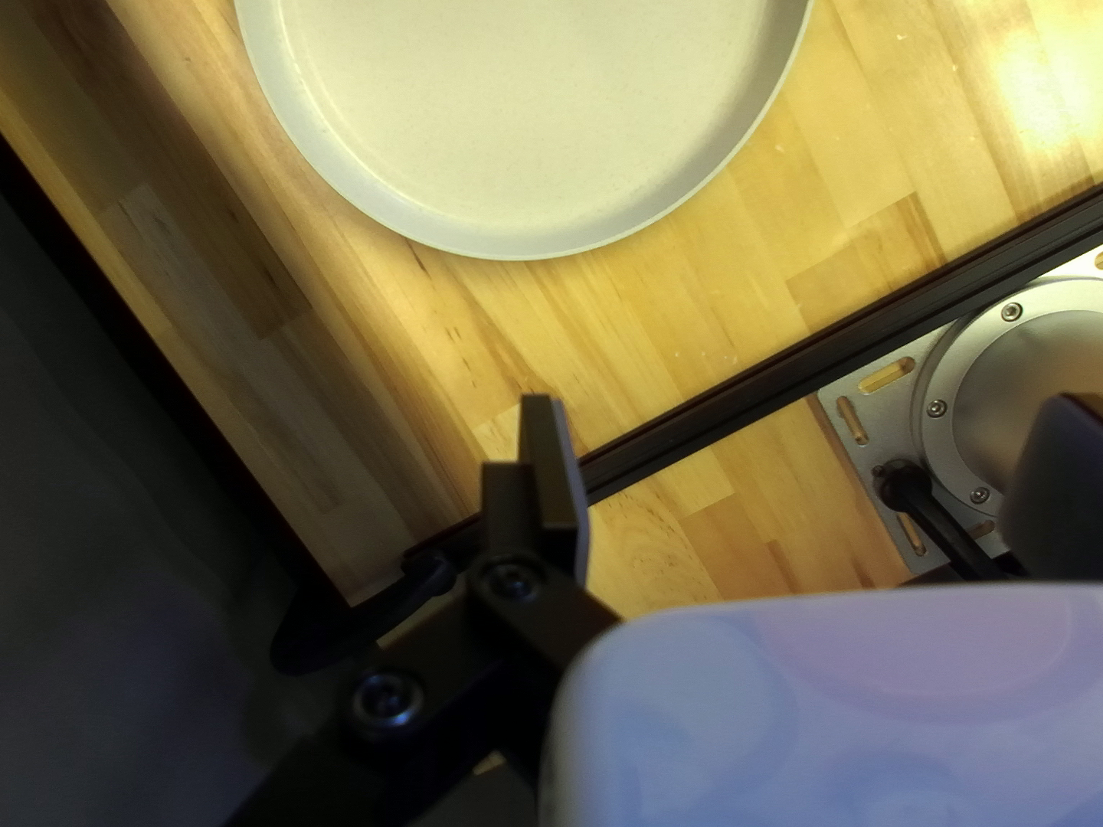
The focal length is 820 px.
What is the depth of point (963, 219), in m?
0.39
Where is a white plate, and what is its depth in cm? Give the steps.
Pixel: (515, 125)
Edges: (286, 129), (751, 129)
Size in the image = 751 - 286 = 465 px
Actual size ~ 21.2 cm
Distance from the camera = focal length * actual size / size in the image = 820 * 21.2 / 465 = 37.4 cm
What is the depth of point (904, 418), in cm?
42.0
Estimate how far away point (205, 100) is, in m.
0.39
